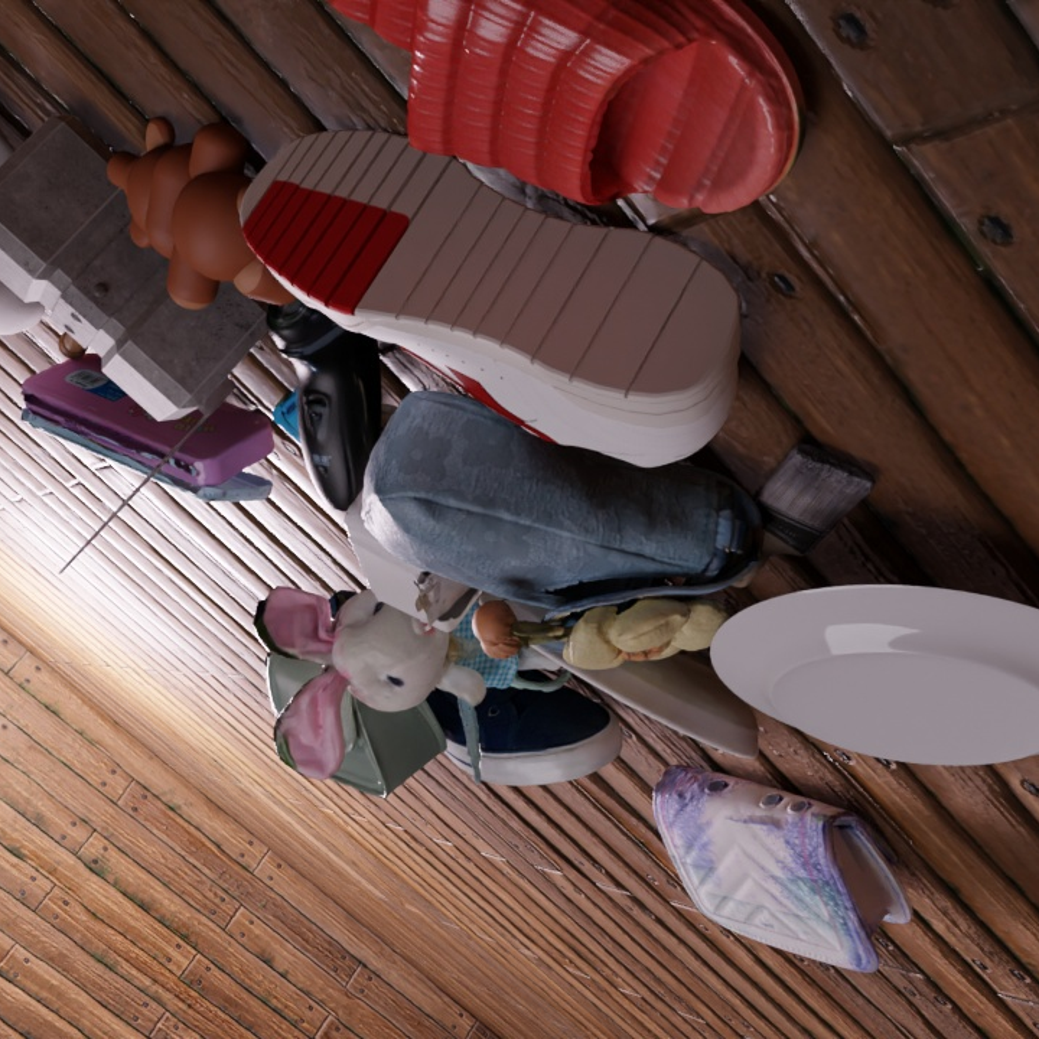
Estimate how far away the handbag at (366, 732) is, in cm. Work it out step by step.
Endpoints: (267, 686), (445, 749)
Real span: about 13.7 cm
Apparent span = sqrt((445 - 267)^2 + (749 - 686)^2) = 189 px
Focal length: about 1320 px
Depth = focal length * real span / apparent span = 1320 * 13.7 / 189 = 95.7 cm
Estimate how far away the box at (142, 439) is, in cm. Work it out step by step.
Endpoints: (21, 395), (268, 481)
Real span: about 19.1 cm
Apparent span = sqrt((268 - 21)^2 + (481 - 395)^2) = 262 px
Depth = focal length * real span / apparent span = 1320 * 19.1 / 262 = 96.2 cm
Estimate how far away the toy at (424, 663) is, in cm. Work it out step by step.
Endpoints: (302, 686), (559, 684)
Real span: about 16.4 cm
Apparent span = sqrt((559 - 302)^2 + (686 - 684)^2) = 257 px
Depth = focal length * real span / apparent span = 1320 * 16.4 / 257 = 84.2 cm
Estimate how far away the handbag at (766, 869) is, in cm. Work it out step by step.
Endpoints: (658, 830), (909, 910)
Real span: about 18.3 cm
Apparent span = sqrt((909 - 658)^2 + (910 - 830)^2) = 263 px
Depth = focal length * real span / apparent span = 1320 * 18.3 / 263 = 91.8 cm
